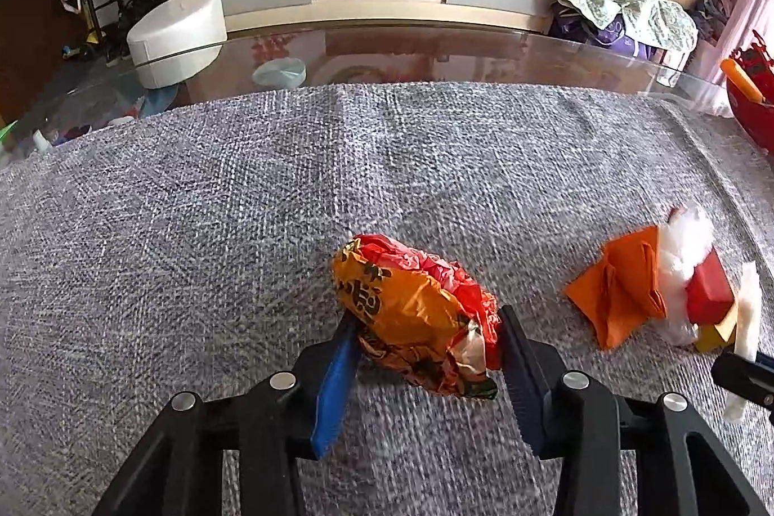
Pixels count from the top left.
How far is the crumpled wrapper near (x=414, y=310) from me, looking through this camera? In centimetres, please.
9.8 cm.

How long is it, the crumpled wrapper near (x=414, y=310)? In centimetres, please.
5.6 cm.

